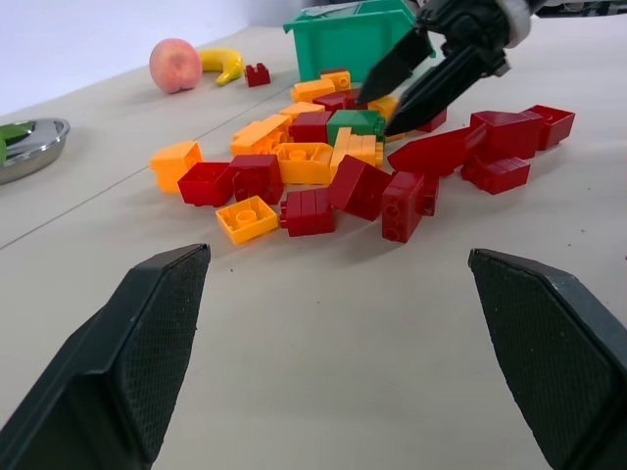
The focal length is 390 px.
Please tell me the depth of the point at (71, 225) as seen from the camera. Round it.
approximately 11in

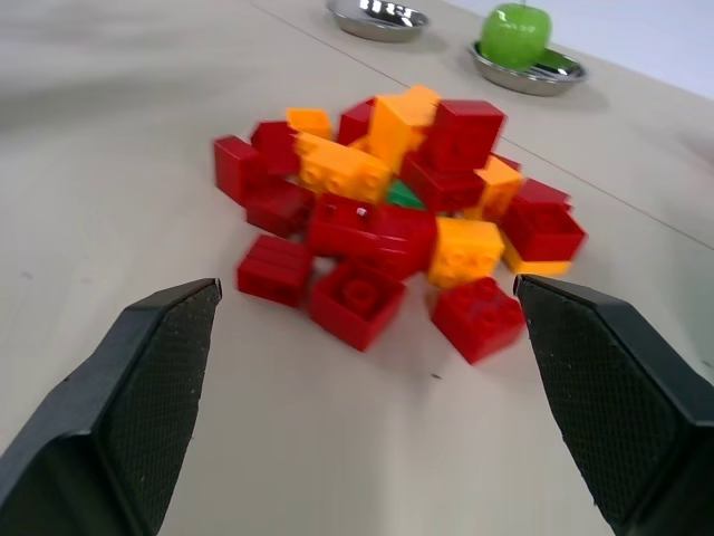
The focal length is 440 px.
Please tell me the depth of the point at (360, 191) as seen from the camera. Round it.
approximately 10in

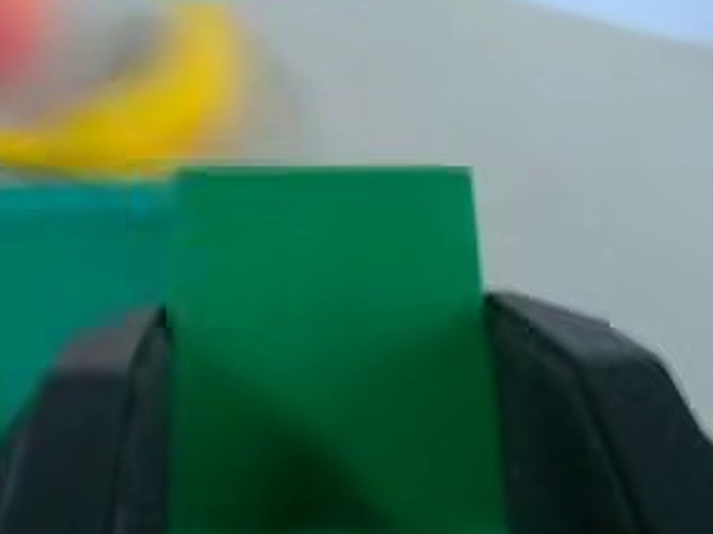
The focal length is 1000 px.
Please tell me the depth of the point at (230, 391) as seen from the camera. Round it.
approximately 4in

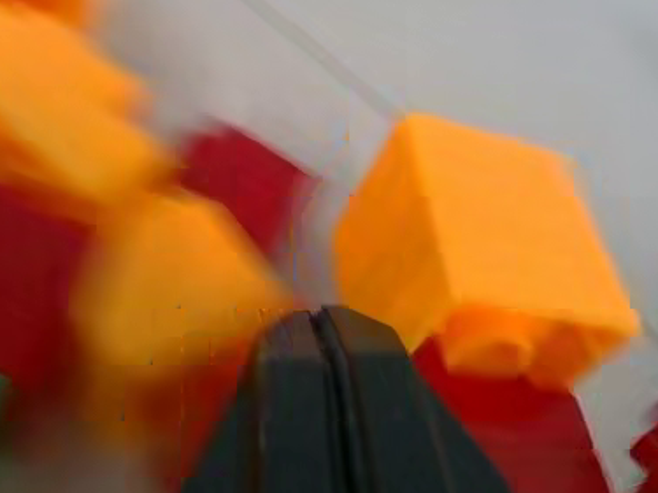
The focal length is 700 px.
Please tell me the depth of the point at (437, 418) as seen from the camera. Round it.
approximately 3in

